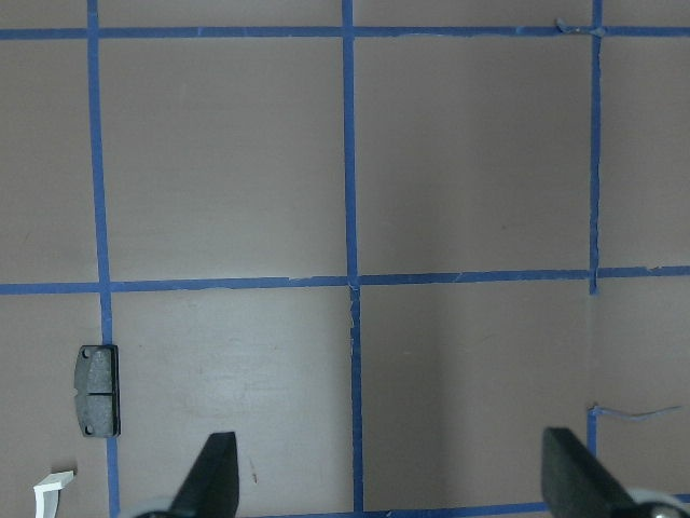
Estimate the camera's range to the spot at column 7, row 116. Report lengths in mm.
I'd say 467mm.
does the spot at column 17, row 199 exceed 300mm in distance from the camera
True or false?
True.
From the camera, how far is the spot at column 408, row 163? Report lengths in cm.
The depth is 48.8cm.
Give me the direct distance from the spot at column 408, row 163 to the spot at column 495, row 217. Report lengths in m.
About 0.102m, straight-line.
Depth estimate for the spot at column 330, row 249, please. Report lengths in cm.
48.9cm.
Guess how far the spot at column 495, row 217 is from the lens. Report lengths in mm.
The depth is 496mm.
